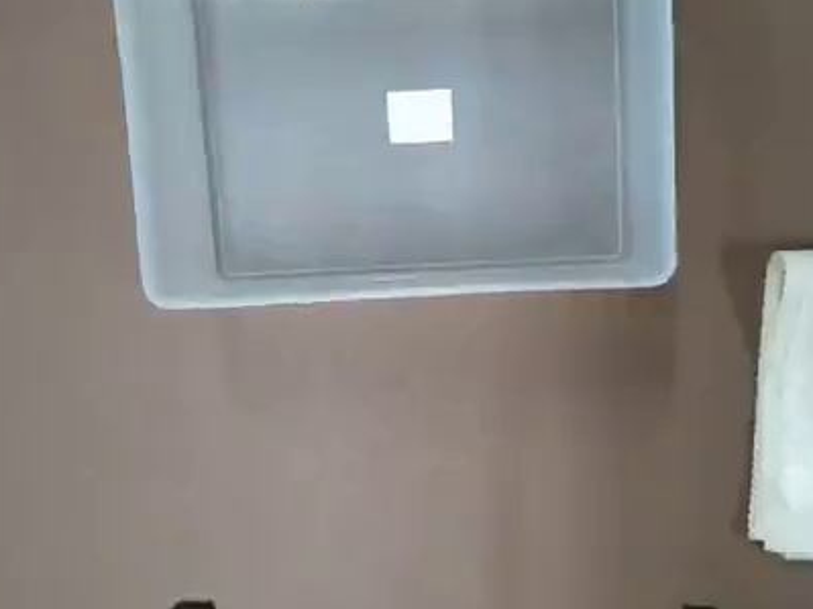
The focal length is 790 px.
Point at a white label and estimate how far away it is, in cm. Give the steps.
Pixel: (420, 117)
Opposite edges: (388, 118), (454, 115)
Size in pixels = √((454 - 388)² + (118 - 115)²) = 66 px
True size ≈ 4.7 cm
Distance = focal length · true size / size in pixels = 790 · 4.7 / 66 = 56.3 cm
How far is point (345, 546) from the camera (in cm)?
59.9
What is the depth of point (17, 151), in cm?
56.1
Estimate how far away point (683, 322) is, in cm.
58.4
